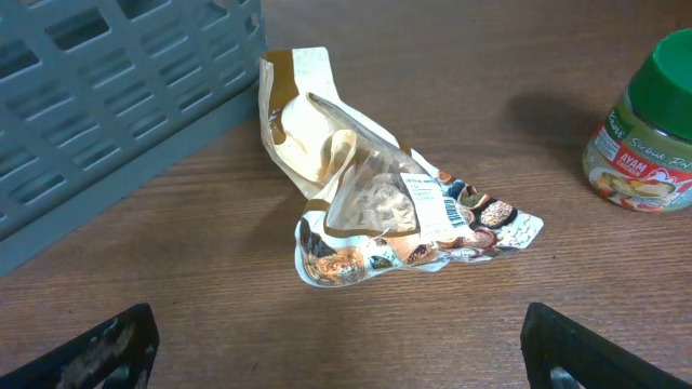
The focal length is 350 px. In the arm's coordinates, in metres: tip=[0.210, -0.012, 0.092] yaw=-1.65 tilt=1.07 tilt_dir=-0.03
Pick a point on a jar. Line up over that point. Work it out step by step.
Jar: pixel (638, 155)
Going straight down, the gripper lands at: (362, 382)
Gap right in the picture: about 0.157 m
Gap up in the picture: about 0.104 m
Picture right, in the arm's axes = (cos(yaw), sin(yaw)) = (cos(-1.65), sin(-1.65)) = (-0.079, -0.997)
Picture up, in the arm's axes = (-sin(yaw), cos(yaw)) = (0.997, -0.079)
Move = gap right * picture right + gap up * picture up = 0.157 * (-0.079, -0.997) + 0.104 * (0.997, -0.079) = (0.091, -0.165) m
New position = tip + move = (0.210, -0.012) + (0.091, -0.165) = (0.301, -0.177) m
Distance to move = sqrt(0.091^2 + (-0.165)^2) = 0.188 m
Lined up to begin with (within 0.02 m)? 0.188 >= 0.02, so no
